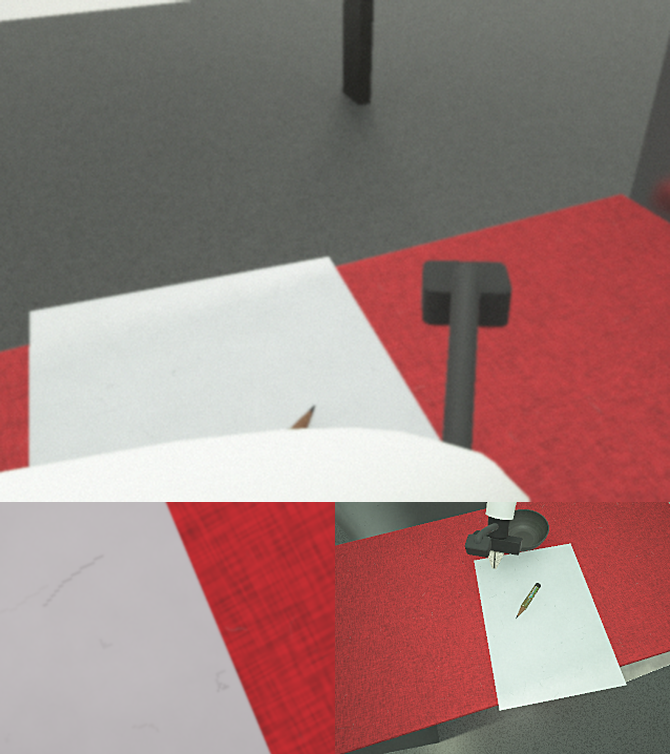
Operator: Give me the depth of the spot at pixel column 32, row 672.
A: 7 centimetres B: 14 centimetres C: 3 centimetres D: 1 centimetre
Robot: B
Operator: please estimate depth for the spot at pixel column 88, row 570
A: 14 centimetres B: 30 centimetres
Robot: A
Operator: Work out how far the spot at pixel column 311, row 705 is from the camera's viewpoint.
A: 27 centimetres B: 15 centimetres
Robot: B
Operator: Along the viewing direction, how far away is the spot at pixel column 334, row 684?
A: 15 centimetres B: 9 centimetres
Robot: A
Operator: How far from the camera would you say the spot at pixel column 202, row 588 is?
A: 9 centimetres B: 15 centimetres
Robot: B
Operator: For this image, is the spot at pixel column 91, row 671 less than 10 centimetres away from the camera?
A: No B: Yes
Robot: A
